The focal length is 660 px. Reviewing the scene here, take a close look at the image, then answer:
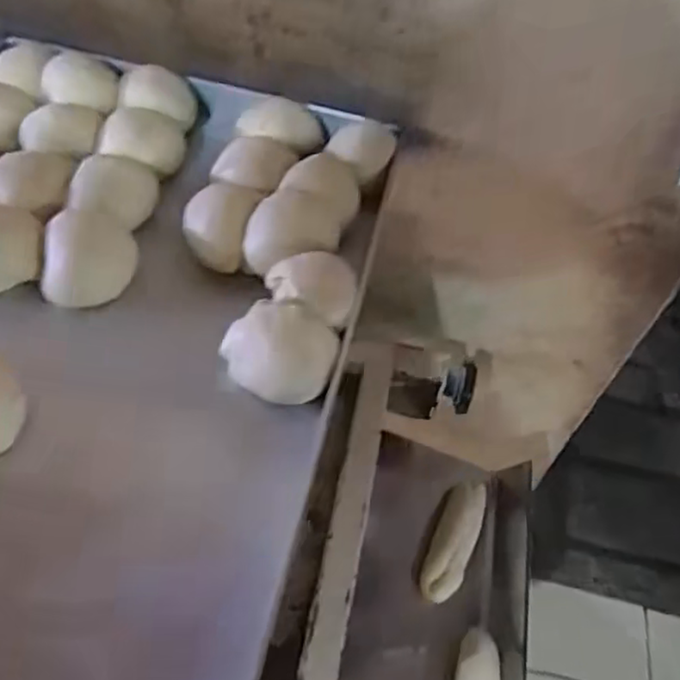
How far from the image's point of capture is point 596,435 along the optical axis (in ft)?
6.379

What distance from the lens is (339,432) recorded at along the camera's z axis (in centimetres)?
64.9

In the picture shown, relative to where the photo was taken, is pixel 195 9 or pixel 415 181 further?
pixel 415 181

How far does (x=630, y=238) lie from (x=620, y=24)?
0.784 ft

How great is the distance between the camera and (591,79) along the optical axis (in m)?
0.626

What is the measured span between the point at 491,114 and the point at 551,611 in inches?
41.89

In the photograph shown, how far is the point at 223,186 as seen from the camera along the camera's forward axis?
582mm

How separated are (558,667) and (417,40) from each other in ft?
3.901

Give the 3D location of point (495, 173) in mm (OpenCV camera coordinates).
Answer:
(167, -179, 713)

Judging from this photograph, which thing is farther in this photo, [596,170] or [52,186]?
[596,170]

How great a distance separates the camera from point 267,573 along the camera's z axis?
1.439 feet

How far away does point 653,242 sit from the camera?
73.6cm

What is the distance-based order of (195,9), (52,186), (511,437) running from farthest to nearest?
(511,437)
(195,9)
(52,186)

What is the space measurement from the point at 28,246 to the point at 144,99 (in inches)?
7.95

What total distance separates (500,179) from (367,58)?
0.629ft

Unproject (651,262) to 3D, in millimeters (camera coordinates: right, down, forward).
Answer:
(356, -88, 757)

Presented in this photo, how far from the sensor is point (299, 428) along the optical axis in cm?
50.2

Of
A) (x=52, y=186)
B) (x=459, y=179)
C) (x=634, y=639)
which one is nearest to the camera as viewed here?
(x=52, y=186)

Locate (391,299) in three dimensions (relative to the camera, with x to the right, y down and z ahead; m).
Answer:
(0.065, -0.051, 0.844)

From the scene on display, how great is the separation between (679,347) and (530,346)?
1.550 metres

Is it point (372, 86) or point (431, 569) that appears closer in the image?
point (372, 86)

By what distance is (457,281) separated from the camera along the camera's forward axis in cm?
84.3

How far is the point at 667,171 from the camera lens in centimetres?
66.2
